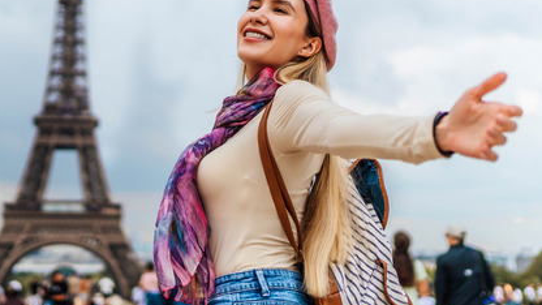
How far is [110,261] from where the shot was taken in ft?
134

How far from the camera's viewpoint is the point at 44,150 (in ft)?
146

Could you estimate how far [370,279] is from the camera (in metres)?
1.67

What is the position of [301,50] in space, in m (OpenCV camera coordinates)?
(0.07, -0.25, 1.87)

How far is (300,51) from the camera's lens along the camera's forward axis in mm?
1871

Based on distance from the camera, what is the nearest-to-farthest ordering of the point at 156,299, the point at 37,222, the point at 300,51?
1. the point at 300,51
2. the point at 156,299
3. the point at 37,222

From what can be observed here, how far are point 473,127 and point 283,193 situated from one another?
1.63 feet

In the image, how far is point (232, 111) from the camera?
1742 mm

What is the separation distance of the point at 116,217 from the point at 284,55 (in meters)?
41.6

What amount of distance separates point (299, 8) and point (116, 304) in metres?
54.5

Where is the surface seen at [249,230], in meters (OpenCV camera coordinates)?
(-0.05, 0.16, 1.65)

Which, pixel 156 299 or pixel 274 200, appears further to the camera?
pixel 156 299

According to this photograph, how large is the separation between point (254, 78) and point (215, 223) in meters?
0.34

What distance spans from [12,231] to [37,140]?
6253 mm

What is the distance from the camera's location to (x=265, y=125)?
1.58 m

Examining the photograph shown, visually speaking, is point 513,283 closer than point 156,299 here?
No

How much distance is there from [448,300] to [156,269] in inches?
227

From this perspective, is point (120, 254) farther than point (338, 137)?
Yes

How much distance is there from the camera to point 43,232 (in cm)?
4113

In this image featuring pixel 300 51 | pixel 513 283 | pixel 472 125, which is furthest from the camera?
pixel 513 283

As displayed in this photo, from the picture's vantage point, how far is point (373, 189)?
1773 millimetres

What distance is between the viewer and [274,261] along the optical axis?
1.62 m

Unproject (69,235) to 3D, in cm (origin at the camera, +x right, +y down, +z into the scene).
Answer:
(-1069, 440, 4127)
